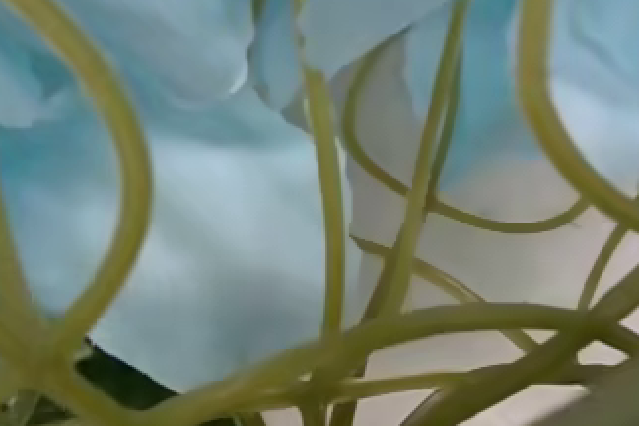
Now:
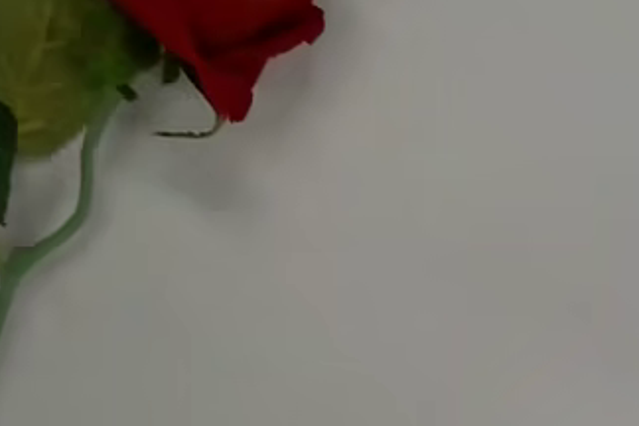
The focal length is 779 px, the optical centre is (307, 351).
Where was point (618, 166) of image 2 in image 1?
out of view
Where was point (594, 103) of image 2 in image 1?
out of view
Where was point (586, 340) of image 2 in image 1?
out of view
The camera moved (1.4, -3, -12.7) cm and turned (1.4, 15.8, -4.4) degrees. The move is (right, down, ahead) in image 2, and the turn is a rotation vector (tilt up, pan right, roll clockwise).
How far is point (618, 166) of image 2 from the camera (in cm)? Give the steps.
In image 1: out of view, so can't triangulate
Depth ≈ 28.8 cm
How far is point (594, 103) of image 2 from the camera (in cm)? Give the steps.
In image 1: out of view, so can't triangulate
Depth ≈ 28.2 cm
